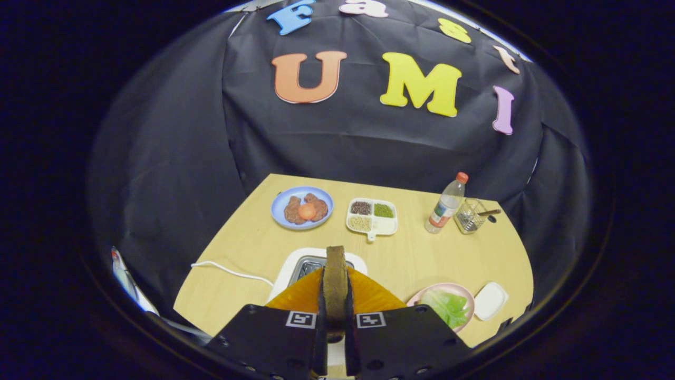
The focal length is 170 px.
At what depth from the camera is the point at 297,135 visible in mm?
683

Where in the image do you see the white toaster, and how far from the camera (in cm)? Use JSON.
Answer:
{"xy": [287, 272], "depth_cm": 21.0}

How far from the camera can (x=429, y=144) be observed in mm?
658

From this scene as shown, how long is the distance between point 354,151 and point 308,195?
0.997ft

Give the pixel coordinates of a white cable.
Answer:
(227, 270)

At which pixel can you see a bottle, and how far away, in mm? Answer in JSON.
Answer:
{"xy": [446, 205], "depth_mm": 413}

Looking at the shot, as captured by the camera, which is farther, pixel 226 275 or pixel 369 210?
pixel 369 210

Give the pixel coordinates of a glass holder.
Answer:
[471, 215]

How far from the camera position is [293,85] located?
54.5 cm

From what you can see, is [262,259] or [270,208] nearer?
[262,259]

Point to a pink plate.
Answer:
[465, 293]

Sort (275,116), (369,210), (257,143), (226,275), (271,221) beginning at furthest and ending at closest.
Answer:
1. (257,143)
2. (275,116)
3. (369,210)
4. (271,221)
5. (226,275)

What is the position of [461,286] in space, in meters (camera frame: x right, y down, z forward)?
(0.284, 0.254, 0.262)

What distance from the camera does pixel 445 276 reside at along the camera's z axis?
1.100 ft

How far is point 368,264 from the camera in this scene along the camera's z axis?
383 mm

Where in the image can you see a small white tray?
(490, 301)

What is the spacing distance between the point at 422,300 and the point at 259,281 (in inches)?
14.64

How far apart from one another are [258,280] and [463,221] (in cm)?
65.2

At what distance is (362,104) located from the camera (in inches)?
23.23

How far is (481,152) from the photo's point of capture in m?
0.624

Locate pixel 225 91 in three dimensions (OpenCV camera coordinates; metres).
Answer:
(-0.569, -0.569, 0.516)

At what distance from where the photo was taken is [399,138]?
2.161 feet

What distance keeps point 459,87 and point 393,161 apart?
0.546 metres
